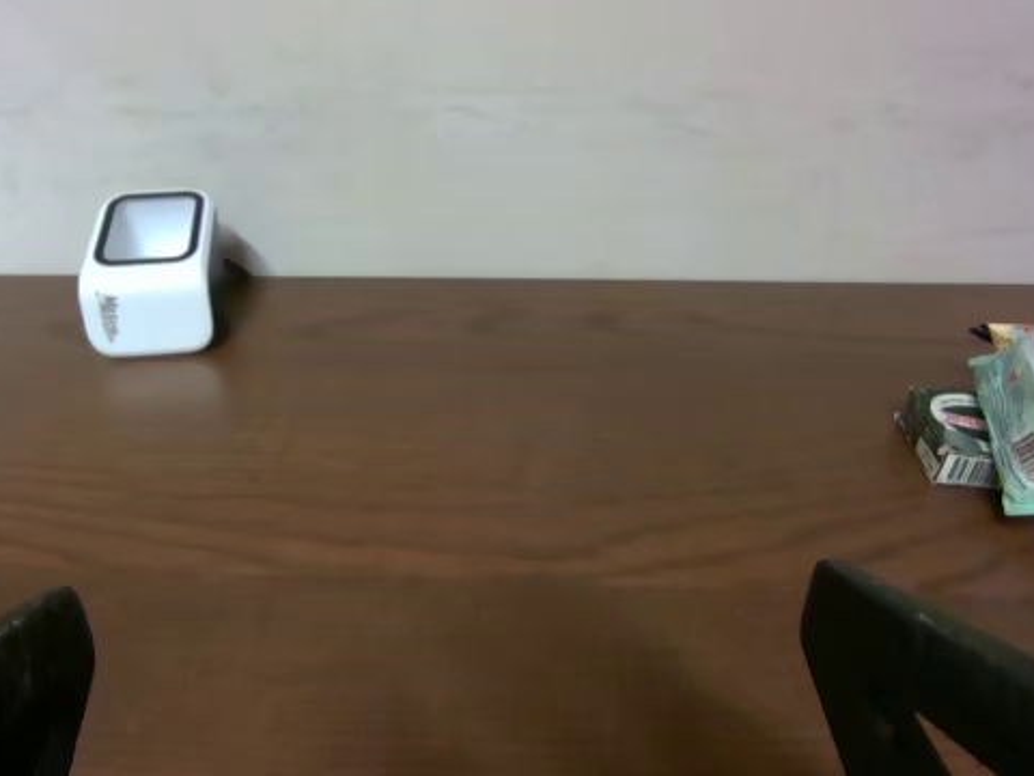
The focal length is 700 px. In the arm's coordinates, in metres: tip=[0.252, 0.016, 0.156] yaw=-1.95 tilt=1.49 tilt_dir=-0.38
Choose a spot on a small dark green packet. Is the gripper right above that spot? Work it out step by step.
Small dark green packet: pixel (942, 421)
Where the gripper would land: below the picture
Offset right in the picture ≈ 0.280 m
Offset up in the picture ≈ 0.261 m
Picture right, in the arm's axes = (cos(yaw), sin(yaw)) = (cos(-1.95), sin(-1.95)) = (-0.370, -0.929)
Picture up, in the arm's axes = (-sin(yaw), cos(yaw)) = (0.929, -0.370)
Move = offset right × picture right + offset up × picture up = 0.280 × (-0.370, -0.929) + 0.261 × (0.929, -0.370) = (0.139, -0.357) m
Target = tip + move = (0.252, 0.016) + (0.139, -0.357) = (0.391, -0.341) m
Distance to move = √(0.139² + (-0.357)²) = 0.383 m
Lined up (within 0.02 m)? 0.383 ≥ 0.02, so no
